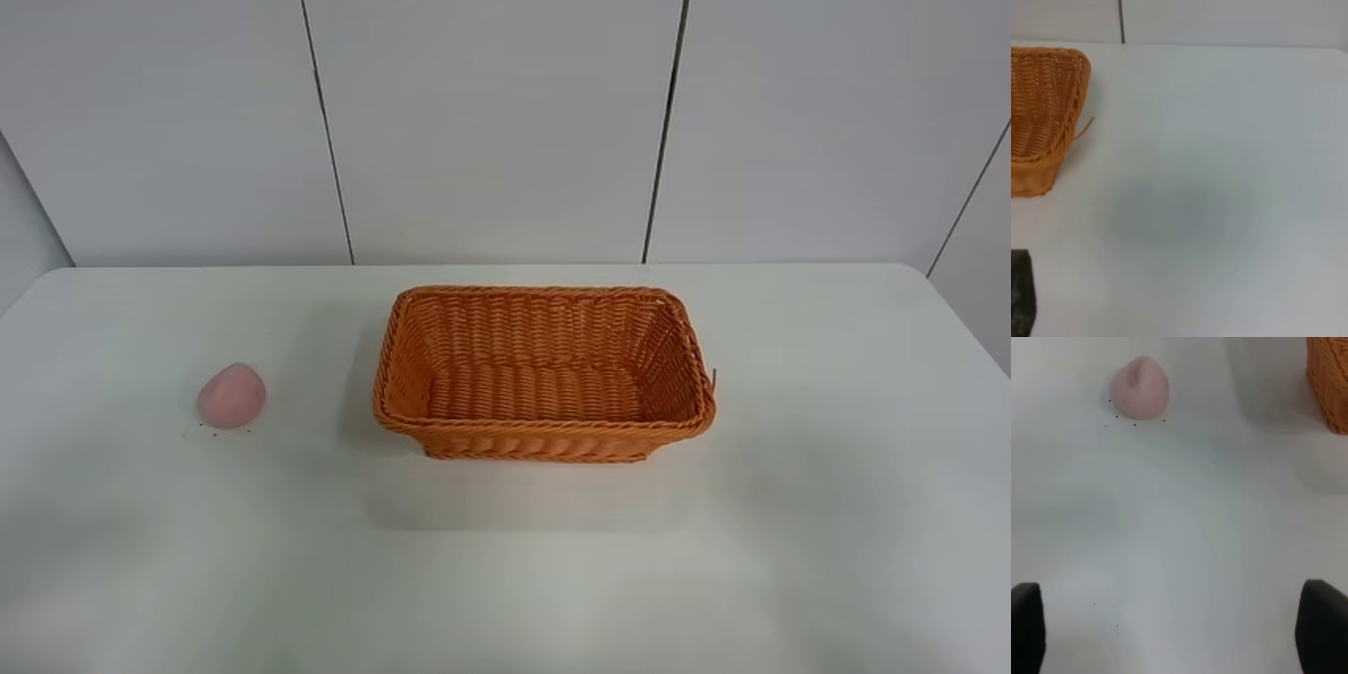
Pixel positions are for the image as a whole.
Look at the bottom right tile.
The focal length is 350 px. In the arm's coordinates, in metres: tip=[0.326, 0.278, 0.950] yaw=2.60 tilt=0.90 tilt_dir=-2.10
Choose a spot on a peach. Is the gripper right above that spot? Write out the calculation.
Peach: pixel (1139, 387)
Where the gripper would land: (1156, 662)
Gap right in the image ≈ -0.025 m
Gap up in the image ≈ 0.301 m
Image right, in the arm's axes = (cos(yaw), sin(yaw)) = (cos(2.60), sin(2.60)) = (-0.857, 0.516)
Image up, in the arm's axes = (-sin(yaw), cos(yaw)) = (-0.516, -0.857)
Move = gap right × image right + gap up × image up = -0.025 × (-0.857, 0.516) + 0.301 × (-0.516, -0.857) = (-0.134, -0.271) m
Target = tip + move = (0.326, 0.278) + (-0.134, -0.271) = (0.192, 0.007) m
Length of the move = √((-0.134)² + (-0.271)²) = 0.302 m
Lined up (within 0.02 m)? 0.302 ≥ 0.02, so no
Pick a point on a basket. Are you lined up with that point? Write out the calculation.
Basket: pixel (1346, 379)
Where the gripper would land: (1156, 662)
Gap right in the image ≈ 0.188 m
Gap up in the image ≈ 0.252 m
Image right, in the arm's axes = (cos(yaw), sin(yaw)) = (cos(2.60), sin(2.60)) = (-0.857, 0.516)
Image up, in the arm's axes = (-sin(yaw), cos(yaw)) = (-0.516, -0.857)
Move = gap right × image right + gap up × image up = 0.188 × (-0.857, 0.516) + 0.252 × (-0.516, -0.857) = (-0.291, -0.119) m
Target = tip + move = (0.326, 0.278) + (-0.291, -0.119) = (0.035, 0.159) m
Length of the move = √((-0.291)² + (-0.119)²) = 0.314 m
Lined up (within 0.02 m)? 0.314 ≥ 0.02, so no
